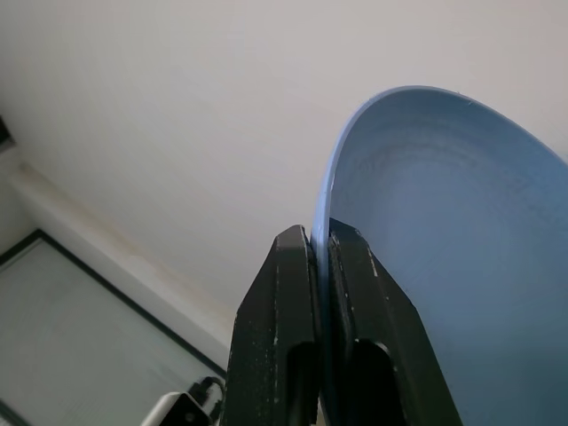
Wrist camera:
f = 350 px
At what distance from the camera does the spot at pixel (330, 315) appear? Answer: Approximately 7.2 centimetres.
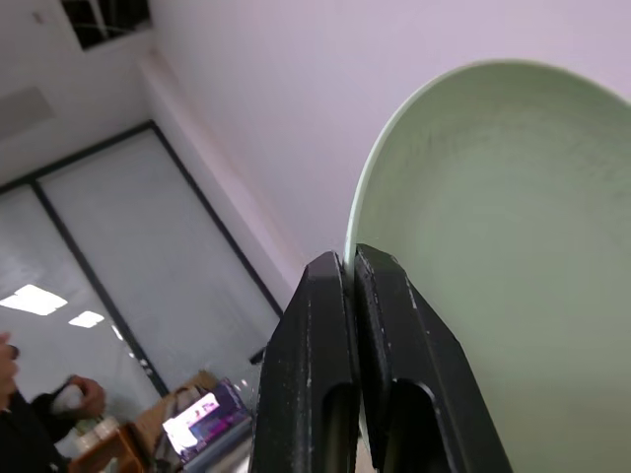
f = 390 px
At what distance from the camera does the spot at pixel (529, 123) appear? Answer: Approximately 14.6 centimetres.
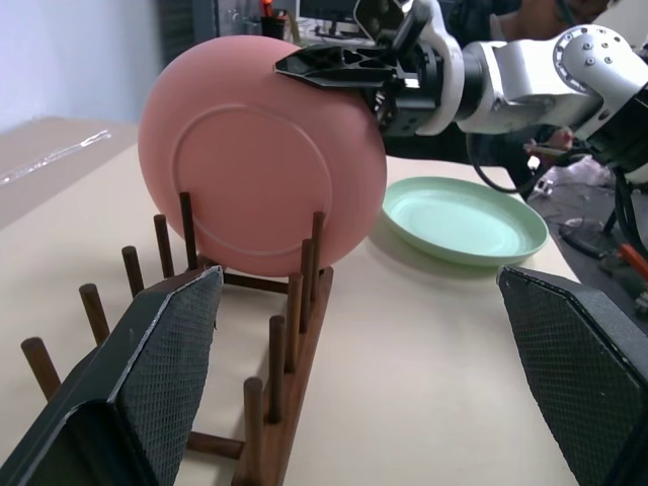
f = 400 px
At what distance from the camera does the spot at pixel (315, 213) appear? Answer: Approximately 28.1 centimetres.
